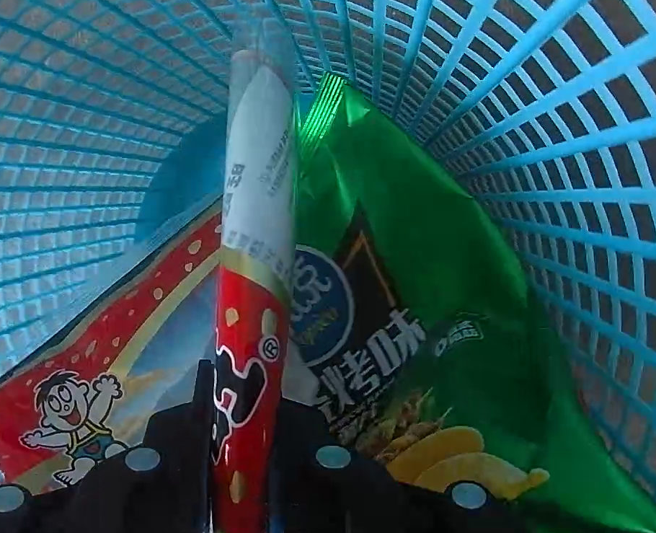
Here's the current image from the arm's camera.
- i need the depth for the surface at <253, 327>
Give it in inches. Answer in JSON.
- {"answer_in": 2.9}
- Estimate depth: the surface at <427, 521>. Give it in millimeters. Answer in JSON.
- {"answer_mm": 67}
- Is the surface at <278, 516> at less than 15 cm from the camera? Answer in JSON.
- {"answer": true}
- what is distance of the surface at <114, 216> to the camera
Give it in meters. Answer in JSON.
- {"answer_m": 0.190}
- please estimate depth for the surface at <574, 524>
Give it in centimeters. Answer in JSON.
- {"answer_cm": 10.3}
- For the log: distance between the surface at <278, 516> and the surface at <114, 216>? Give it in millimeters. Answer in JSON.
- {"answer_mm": 168}
